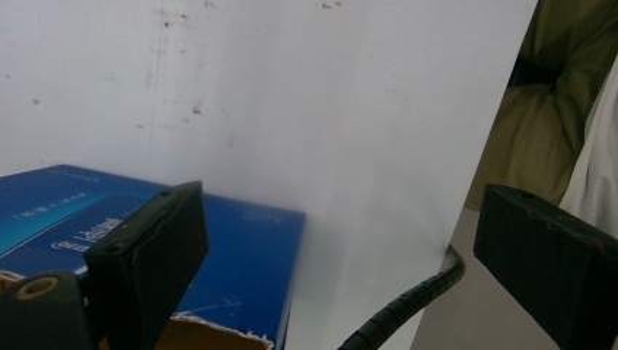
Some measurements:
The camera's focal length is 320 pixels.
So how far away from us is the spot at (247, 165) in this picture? 296 millimetres
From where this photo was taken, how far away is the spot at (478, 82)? 264 millimetres
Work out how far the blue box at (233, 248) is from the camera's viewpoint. 222 millimetres
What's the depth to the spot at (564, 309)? 66 millimetres
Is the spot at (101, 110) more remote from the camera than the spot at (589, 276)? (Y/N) Y
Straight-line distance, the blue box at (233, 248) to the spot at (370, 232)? 138 millimetres
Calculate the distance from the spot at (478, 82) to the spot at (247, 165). 214 millimetres
